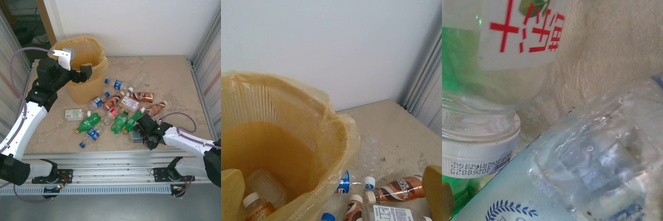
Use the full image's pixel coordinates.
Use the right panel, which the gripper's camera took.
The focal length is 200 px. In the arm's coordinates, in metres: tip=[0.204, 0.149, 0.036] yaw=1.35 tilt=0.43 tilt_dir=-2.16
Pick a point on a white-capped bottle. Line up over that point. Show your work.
White-capped bottle: pixel (472, 136)
Where the gripper would land: (555, 192)
Error right in the image: about -0.023 m
Error up in the image: about 0.034 m
Image right, in the arm's axes = (cos(yaw), sin(yaw)) = (cos(1.35), sin(1.35)) = (0.219, 0.976)
Image up, in the arm's axes = (-sin(yaw), cos(yaw)) = (-0.976, 0.219)
Move = error right * image right + error up * image up = -0.023 * (0.219, 0.976) + 0.034 * (-0.976, 0.219) = (-0.038, -0.015) m
Target = tip + move = (0.204, 0.149) + (-0.038, -0.015) = (0.166, 0.134) m
Length of the move = sqrt((-0.038)^2 + (-0.015)^2) = 0.041 m
Lined up to begin with (within 0.02 m)? 0.041 >= 0.02, so no
